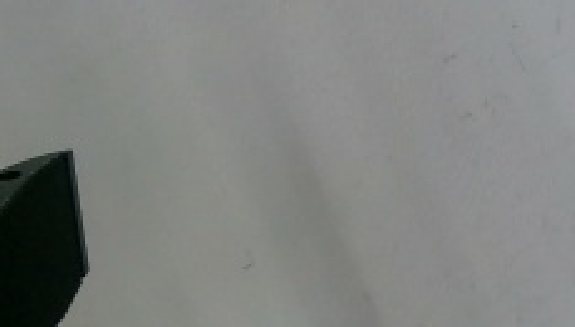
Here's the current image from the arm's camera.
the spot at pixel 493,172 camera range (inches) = 9.6
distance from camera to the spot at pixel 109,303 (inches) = 9.4
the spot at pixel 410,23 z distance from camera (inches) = 9.7
